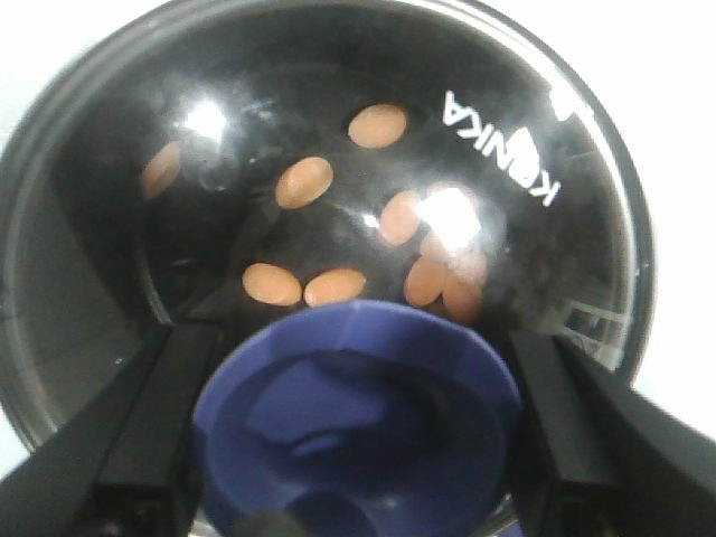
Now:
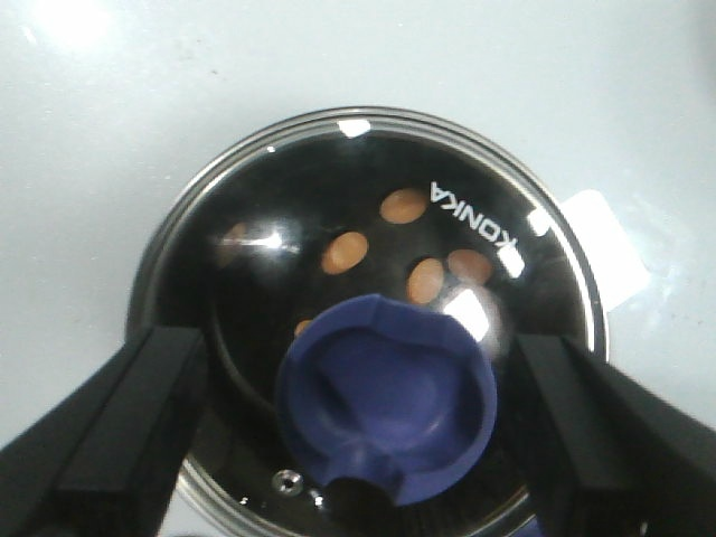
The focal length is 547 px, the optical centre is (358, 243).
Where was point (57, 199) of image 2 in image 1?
out of view
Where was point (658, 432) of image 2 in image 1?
on the gripper
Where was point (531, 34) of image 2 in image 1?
out of view
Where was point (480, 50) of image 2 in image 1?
out of view
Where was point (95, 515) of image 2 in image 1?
on the gripper
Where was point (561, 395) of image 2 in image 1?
on the gripper
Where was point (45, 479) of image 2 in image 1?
on the gripper
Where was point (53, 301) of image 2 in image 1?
out of view
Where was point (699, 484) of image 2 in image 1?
on the gripper
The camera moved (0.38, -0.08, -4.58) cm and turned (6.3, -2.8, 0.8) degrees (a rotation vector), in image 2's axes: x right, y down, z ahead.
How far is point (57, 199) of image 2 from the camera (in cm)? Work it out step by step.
Match in image 1: out of view, so can't triangulate
Depth by eye ≈ 27.8 cm
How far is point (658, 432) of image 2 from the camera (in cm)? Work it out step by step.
Match in image 1: it moves with the camera, so can't triangulate
Depth by eye ≈ 7.4 cm
